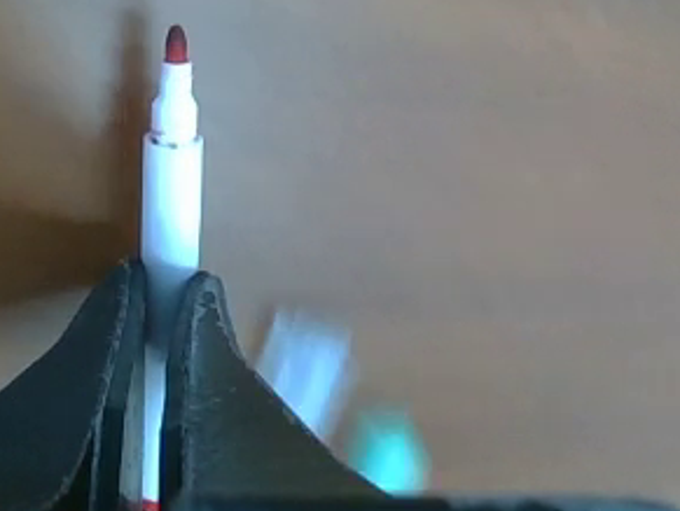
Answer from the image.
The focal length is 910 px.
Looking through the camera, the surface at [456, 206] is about 18cm away.
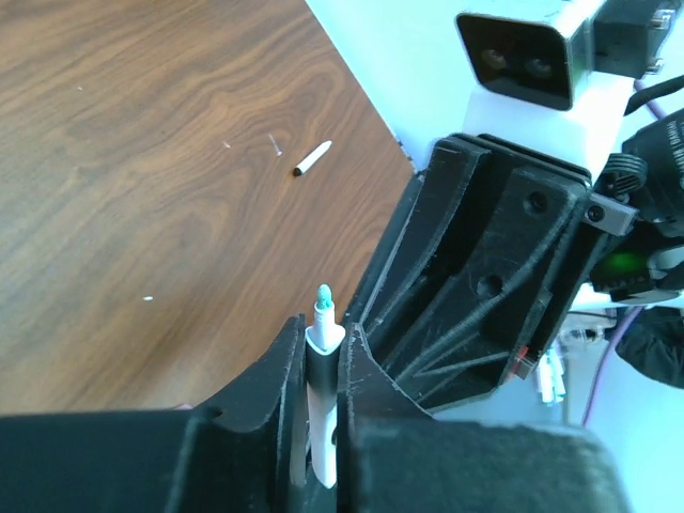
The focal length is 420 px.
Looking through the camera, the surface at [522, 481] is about 3cm away.
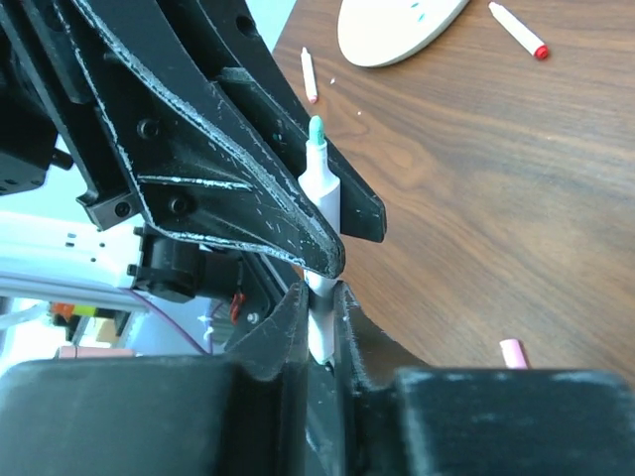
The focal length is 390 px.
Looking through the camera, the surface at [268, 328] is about 10cm away.
